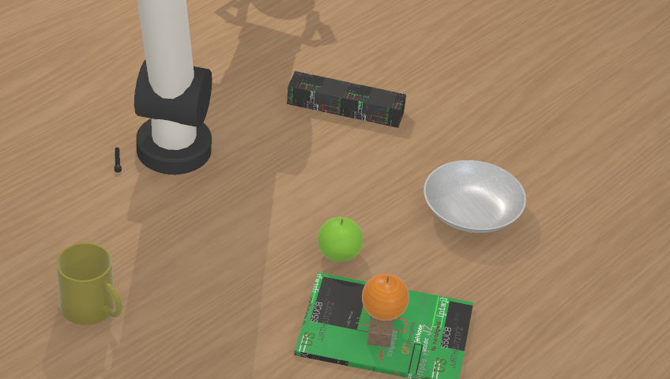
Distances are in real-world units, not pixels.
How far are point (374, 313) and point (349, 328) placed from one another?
0.07m

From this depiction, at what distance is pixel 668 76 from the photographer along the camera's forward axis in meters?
2.73

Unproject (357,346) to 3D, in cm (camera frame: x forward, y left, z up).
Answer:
(217.9, -3.3, -23.1)

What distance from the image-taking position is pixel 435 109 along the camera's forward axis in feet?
8.58

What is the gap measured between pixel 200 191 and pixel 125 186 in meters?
0.12

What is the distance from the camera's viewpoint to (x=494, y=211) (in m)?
2.42

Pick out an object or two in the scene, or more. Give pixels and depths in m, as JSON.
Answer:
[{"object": "box", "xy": [346, 99], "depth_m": 2.557}, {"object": "book", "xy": [414, 333], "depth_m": 2.205}]

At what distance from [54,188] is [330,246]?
0.47 m

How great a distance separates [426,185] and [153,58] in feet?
1.60

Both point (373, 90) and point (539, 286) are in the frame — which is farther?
point (373, 90)

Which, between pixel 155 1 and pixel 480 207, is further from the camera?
pixel 480 207

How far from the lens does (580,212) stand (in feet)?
8.01

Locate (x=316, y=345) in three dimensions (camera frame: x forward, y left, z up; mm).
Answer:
(2174, 27, -230)

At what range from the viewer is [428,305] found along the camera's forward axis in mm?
2250

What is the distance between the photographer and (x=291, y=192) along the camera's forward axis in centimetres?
243.1

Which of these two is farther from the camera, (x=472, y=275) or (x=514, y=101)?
(x=514, y=101)

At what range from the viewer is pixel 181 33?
7.343 feet

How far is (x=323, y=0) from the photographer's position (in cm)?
284.0
